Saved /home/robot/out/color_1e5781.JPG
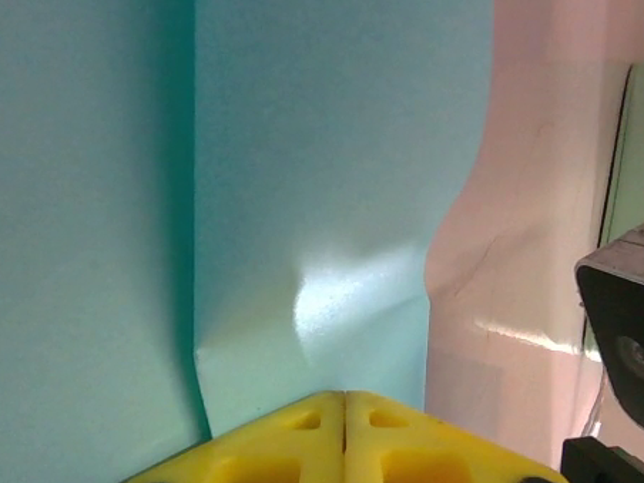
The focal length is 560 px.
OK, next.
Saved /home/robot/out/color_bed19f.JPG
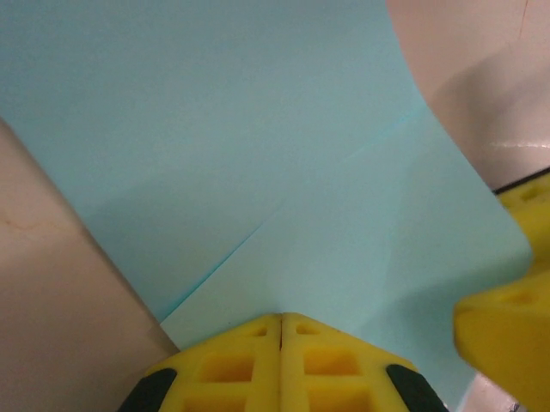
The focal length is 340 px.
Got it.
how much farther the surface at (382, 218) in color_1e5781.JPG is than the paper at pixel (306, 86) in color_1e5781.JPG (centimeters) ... 2.6
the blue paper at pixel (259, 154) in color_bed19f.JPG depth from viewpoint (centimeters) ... 8.4
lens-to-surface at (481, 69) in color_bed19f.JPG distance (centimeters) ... 13.5
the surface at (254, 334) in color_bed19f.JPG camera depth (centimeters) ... 8.1
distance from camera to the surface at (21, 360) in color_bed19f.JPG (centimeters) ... 6.3
